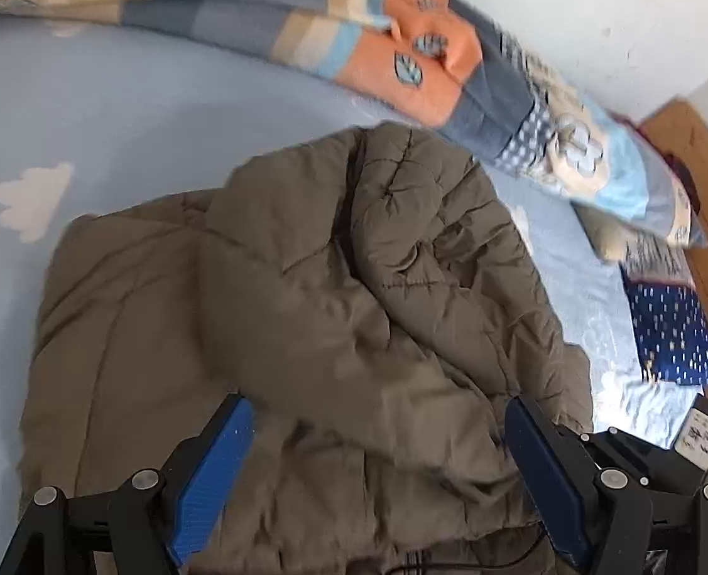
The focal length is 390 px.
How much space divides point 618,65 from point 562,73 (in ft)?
0.645

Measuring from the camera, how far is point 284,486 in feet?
0.529

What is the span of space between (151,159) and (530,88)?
0.570m

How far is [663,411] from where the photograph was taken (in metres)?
0.551

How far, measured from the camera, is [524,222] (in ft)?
1.875

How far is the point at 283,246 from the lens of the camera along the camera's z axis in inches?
7.69

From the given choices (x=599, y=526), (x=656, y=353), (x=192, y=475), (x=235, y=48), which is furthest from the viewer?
(x=656, y=353)

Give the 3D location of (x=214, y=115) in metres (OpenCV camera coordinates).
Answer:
(-0.150, -0.183, 0.366)

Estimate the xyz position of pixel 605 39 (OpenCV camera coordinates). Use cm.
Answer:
(68.7, -71.1, 75.2)

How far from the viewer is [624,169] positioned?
1.860 ft

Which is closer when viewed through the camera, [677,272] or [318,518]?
[318,518]

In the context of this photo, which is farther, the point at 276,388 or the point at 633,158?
the point at 633,158

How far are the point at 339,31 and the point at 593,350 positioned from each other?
57.3 centimetres

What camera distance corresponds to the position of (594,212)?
676 millimetres

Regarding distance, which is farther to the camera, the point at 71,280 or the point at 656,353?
the point at 656,353

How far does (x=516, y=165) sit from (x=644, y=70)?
80.2cm

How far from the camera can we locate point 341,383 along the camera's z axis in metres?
0.170

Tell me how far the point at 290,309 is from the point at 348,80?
410mm

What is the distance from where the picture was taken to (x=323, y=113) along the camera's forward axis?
17.77 inches

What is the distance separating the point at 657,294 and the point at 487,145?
1.629 ft

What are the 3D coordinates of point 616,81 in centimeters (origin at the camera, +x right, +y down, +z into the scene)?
(79.2, -64.6, 86.8)

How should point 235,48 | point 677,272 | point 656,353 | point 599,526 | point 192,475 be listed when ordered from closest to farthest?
point 599,526 → point 192,475 → point 235,48 → point 656,353 → point 677,272

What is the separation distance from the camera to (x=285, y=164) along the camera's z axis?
0.713 ft
